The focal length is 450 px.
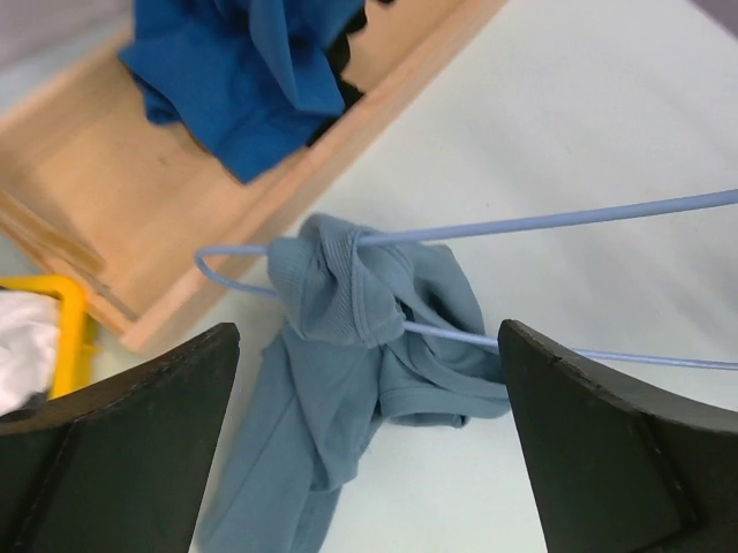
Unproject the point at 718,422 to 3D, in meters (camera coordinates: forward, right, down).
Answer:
(0.068, 0.053, 0.022)

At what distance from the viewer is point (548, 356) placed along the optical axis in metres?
0.110

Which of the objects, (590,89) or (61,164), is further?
(590,89)

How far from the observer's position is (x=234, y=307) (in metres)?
0.395

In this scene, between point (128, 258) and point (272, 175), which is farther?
point (272, 175)

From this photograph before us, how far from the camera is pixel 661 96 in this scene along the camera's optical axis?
0.511 m

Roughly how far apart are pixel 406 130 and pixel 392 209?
93 millimetres

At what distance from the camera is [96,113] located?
434 mm

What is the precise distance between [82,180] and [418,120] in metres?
0.333

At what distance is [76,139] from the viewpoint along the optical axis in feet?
1.405

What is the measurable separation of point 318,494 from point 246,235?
0.686ft

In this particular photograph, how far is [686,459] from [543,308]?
0.374 meters

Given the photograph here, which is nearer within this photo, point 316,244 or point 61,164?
point 316,244

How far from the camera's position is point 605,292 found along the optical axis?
42.8 cm

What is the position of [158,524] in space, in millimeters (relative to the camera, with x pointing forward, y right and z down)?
(94, -45, 52)

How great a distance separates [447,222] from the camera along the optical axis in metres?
0.438

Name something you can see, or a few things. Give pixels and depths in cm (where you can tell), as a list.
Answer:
- table [601, 105]: 49.9 cm
- hanger [554, 218]

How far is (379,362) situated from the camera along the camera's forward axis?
0.338 metres
